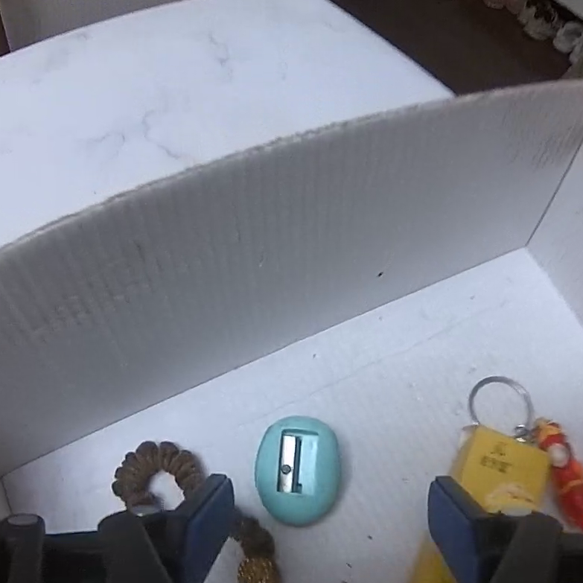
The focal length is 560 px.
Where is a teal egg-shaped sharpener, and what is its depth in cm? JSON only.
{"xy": [298, 461], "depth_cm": 19.4}
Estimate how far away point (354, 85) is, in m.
0.324
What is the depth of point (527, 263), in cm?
26.6
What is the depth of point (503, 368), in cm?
23.9
